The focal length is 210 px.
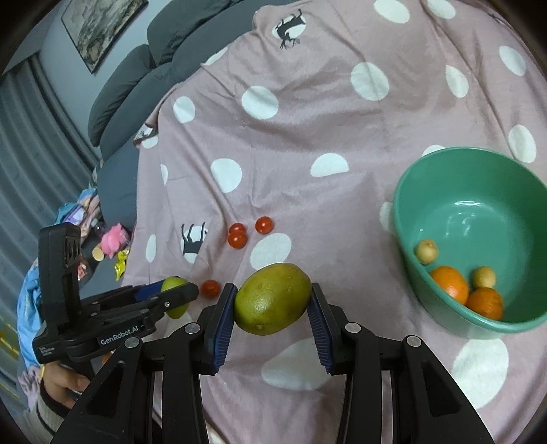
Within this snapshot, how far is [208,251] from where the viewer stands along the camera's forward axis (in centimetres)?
34.1

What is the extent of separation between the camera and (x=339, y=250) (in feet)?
0.820

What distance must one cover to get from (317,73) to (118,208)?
2.614ft

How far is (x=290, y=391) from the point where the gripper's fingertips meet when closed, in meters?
0.103

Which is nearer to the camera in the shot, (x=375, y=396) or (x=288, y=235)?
(x=375, y=396)

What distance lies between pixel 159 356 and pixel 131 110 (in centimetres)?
91.6

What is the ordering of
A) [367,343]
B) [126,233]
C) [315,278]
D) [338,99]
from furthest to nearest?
1. [126,233]
2. [338,99]
3. [315,278]
4. [367,343]

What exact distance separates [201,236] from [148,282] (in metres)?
0.195

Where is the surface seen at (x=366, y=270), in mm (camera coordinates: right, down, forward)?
(97, 38, 200)

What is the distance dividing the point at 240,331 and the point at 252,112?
35.9cm

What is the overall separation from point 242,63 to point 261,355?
0.470 m

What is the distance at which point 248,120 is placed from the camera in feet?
1.181

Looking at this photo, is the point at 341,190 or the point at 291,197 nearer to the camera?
the point at 341,190

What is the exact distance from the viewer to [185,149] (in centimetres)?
41.5

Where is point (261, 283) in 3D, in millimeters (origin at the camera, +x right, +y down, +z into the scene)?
(-6, 26, 105)

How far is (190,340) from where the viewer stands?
0.231 ft

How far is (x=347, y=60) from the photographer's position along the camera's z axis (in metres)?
0.245

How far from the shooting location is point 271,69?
29.2cm

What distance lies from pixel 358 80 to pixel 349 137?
0.108 m

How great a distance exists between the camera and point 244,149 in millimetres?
398

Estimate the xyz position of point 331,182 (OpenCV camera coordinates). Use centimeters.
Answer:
(9.2, -8.1, 31.7)

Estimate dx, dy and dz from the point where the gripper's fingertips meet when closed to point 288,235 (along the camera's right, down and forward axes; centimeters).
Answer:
(2.3, -3.4, 19.4)

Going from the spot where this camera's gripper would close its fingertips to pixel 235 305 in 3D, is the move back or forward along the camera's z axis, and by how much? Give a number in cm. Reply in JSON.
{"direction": "back", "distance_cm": 2.2}

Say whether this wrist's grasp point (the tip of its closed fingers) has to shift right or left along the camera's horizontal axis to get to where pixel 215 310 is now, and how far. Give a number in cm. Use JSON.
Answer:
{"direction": "left", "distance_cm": 2.8}

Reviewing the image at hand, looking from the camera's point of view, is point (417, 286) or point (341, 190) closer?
point (417, 286)

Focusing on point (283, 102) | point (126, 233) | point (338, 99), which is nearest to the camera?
point (338, 99)

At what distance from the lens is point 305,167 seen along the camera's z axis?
1.220 ft
